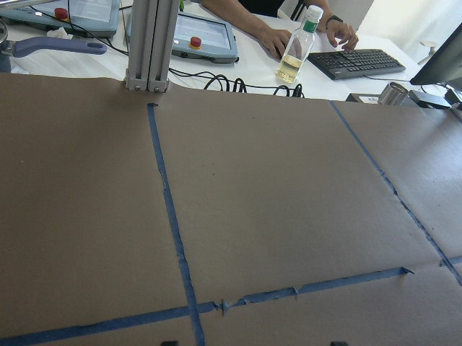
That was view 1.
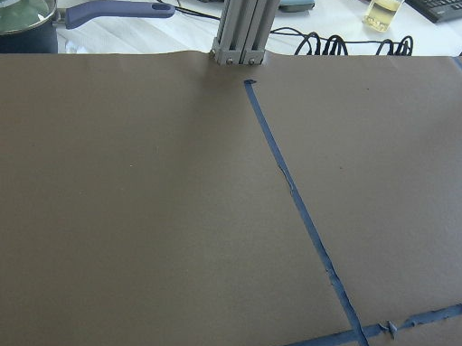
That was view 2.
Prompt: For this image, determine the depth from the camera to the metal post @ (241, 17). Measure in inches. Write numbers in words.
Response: Twenty inches

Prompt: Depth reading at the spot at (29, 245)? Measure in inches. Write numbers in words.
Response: Fourteen inches

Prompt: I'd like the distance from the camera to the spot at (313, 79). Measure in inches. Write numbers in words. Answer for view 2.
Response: Twenty-four inches

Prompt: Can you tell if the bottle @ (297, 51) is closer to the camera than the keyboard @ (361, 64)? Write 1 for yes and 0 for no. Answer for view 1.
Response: 1

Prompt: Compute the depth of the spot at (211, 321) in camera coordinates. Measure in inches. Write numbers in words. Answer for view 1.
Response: Fourteen inches

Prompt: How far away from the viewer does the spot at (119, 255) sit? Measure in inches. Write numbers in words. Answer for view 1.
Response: Fourteen inches

